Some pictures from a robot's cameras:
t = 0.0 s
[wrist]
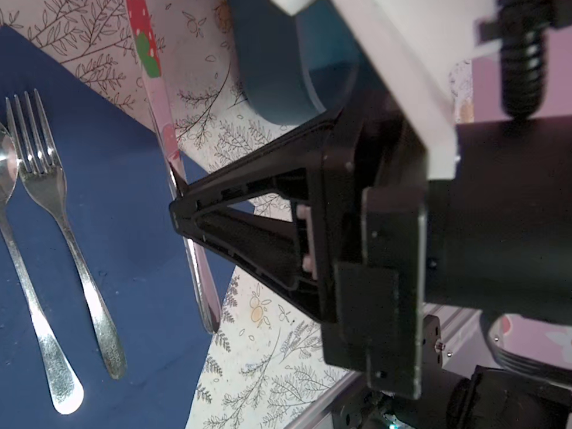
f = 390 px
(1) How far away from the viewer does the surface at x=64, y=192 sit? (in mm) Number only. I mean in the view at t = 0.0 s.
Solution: 193
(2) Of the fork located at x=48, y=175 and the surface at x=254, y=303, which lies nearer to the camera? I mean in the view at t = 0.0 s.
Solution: fork located at x=48, y=175
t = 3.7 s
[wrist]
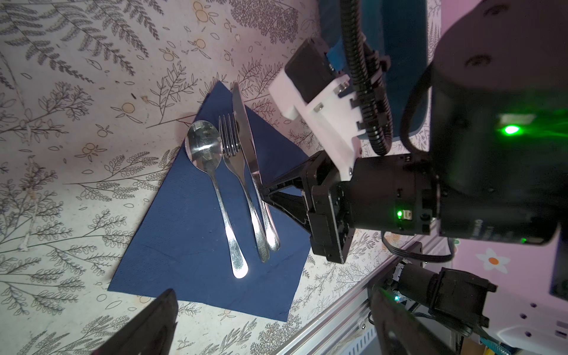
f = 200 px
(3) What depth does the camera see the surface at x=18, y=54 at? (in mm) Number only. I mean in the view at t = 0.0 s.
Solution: 170
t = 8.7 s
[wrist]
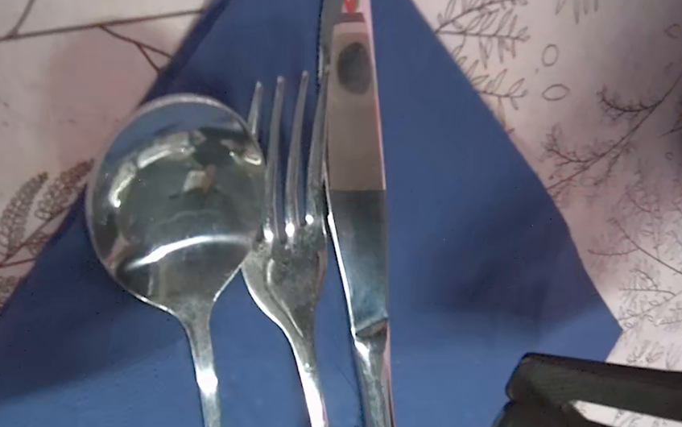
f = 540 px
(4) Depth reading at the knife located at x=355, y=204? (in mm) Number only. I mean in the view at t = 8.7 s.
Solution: 134
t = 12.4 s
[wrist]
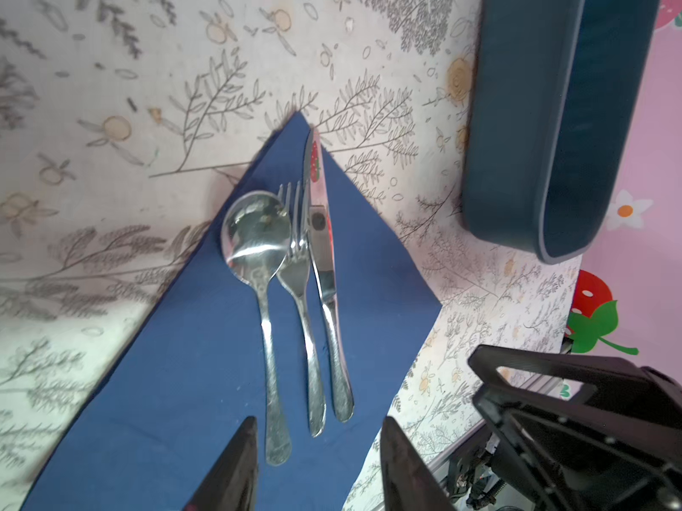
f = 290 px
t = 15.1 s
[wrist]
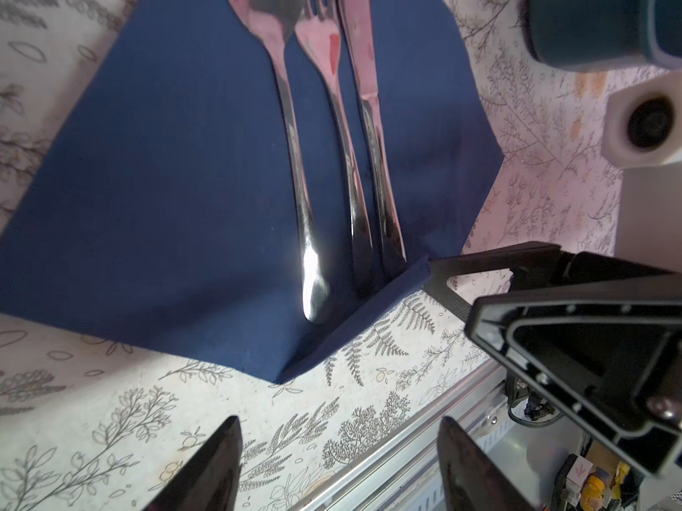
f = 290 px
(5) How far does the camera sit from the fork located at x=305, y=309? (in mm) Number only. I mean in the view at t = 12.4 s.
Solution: 172
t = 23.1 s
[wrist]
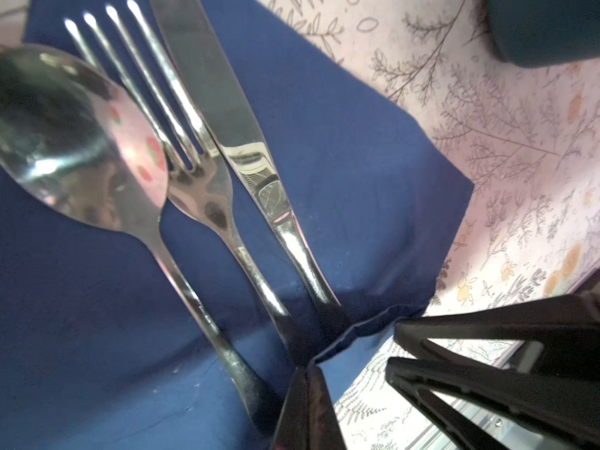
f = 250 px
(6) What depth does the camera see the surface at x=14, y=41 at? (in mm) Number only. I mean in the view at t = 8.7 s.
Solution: 90
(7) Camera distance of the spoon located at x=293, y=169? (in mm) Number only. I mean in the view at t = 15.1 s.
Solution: 129
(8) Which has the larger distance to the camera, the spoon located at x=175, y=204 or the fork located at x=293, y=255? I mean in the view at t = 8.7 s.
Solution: fork
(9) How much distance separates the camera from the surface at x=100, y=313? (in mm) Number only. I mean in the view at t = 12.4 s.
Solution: 112
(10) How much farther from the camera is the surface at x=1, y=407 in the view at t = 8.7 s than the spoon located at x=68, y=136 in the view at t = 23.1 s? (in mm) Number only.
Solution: 36
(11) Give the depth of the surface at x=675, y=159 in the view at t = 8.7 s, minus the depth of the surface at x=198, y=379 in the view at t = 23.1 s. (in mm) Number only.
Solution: 109
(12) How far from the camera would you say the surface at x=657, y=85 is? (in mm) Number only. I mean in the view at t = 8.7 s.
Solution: 193
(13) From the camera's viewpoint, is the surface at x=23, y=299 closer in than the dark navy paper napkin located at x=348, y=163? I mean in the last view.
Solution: Yes
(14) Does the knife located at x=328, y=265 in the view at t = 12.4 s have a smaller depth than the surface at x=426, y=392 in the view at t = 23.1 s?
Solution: No
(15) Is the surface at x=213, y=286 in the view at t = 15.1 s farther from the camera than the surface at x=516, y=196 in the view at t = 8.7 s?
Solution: No
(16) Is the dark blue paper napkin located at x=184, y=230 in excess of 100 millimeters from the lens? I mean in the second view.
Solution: Yes
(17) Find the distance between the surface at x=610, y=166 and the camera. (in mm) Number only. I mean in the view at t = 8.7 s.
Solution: 193
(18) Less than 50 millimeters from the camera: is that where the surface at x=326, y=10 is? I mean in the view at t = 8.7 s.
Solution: No
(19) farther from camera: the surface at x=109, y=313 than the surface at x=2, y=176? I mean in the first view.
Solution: Yes
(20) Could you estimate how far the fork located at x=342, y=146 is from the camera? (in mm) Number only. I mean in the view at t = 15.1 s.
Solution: 140
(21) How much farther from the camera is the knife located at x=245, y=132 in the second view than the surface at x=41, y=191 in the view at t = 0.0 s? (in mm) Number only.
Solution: 36
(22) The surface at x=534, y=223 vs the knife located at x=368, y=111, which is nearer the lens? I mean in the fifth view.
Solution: knife located at x=368, y=111
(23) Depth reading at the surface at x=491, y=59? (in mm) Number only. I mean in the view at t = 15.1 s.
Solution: 191
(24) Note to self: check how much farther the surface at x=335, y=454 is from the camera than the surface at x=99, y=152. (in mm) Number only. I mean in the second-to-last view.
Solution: 96
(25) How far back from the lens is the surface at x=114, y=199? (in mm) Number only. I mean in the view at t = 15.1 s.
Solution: 96
